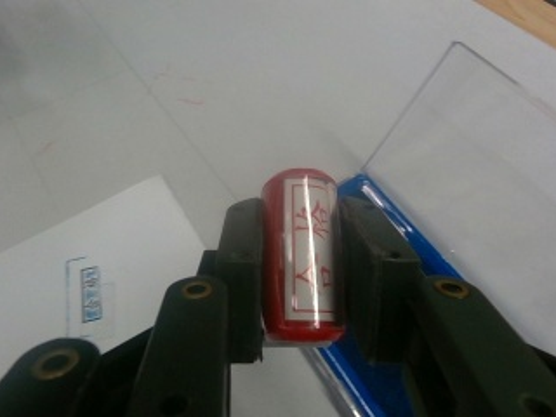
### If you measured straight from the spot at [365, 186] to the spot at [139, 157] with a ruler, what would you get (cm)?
14.3 cm

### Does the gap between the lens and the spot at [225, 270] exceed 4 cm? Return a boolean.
true

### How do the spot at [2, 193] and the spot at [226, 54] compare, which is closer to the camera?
the spot at [2, 193]

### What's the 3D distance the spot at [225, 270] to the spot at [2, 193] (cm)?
21.5 cm

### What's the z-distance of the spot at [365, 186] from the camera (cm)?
21.6 cm

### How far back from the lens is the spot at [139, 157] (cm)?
24.1 cm

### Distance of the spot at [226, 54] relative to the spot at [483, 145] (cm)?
19.9 cm

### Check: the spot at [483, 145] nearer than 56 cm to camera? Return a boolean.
true

